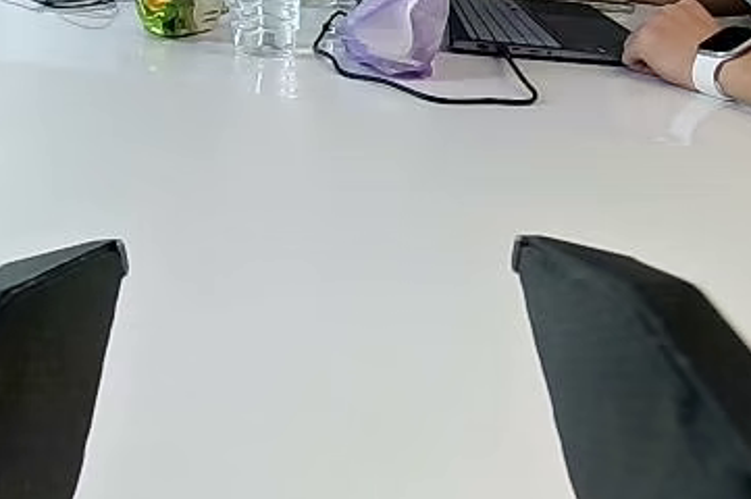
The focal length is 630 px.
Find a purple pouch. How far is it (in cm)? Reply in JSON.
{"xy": [394, 34], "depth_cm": 56.8}
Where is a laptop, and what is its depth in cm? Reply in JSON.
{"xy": [485, 23], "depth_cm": 79.1}
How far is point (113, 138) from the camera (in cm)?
42.5
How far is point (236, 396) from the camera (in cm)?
23.4
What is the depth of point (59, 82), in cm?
51.1
